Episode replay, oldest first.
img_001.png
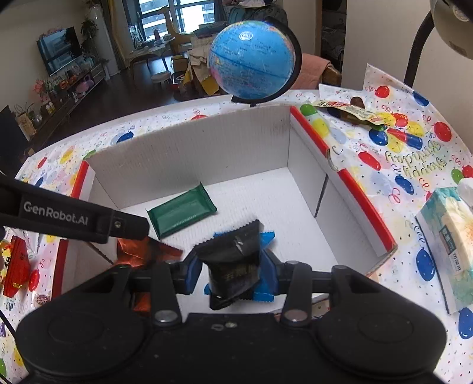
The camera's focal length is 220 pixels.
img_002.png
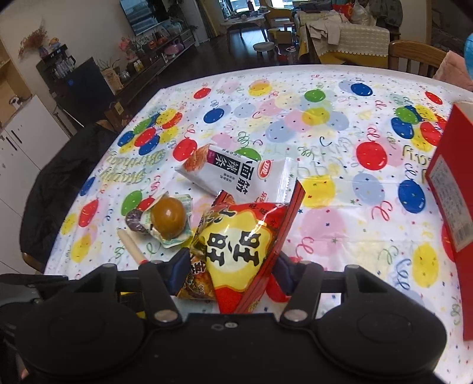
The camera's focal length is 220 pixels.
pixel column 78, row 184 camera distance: 19.0 inches
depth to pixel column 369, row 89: 12.1 inches
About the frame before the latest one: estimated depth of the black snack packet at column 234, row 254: 5.0 inches
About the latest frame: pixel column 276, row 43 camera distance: 88.4 inches
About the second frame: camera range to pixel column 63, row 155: 17.2 inches
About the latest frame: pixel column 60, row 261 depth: 10.4 inches
